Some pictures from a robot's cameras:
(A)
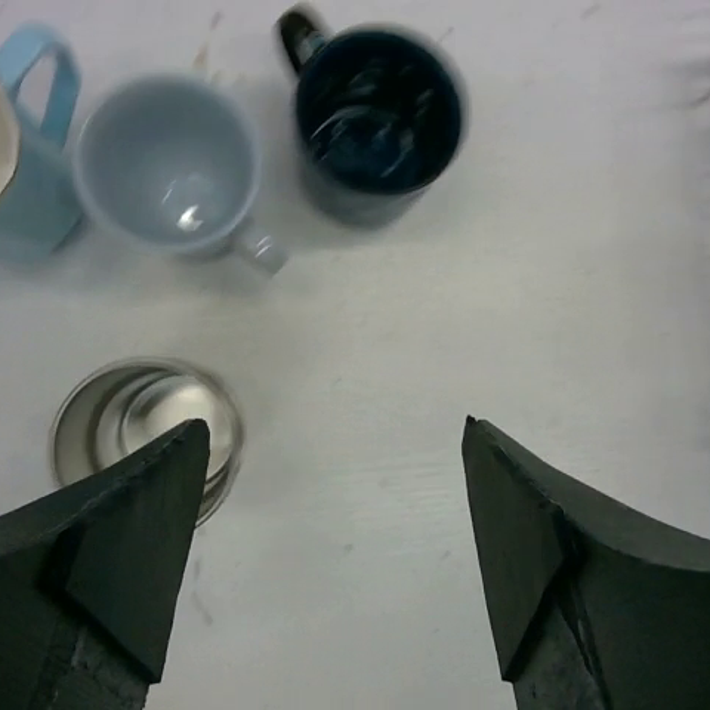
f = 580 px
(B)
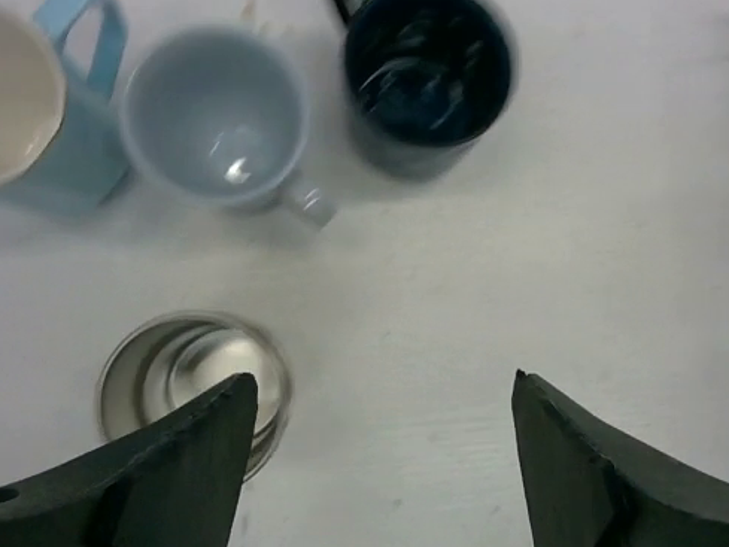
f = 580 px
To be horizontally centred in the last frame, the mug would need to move right.
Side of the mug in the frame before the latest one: left.
